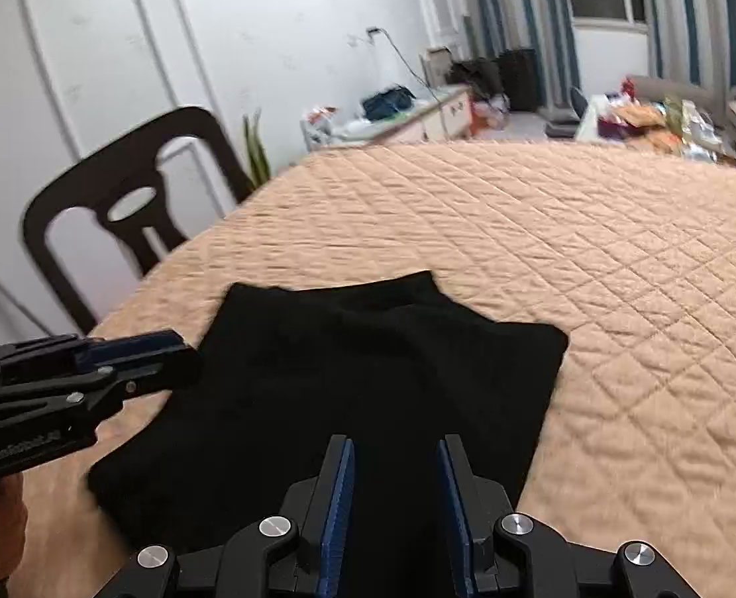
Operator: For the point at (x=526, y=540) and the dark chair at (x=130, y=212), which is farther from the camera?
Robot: The dark chair at (x=130, y=212).
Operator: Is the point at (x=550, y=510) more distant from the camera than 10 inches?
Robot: No.
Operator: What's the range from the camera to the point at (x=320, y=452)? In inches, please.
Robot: 6.5 inches.
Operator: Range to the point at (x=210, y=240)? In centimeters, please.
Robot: 46.7 centimeters.
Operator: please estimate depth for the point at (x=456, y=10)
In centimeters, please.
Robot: 323.4 centimeters.
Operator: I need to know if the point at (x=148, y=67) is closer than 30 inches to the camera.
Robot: No.
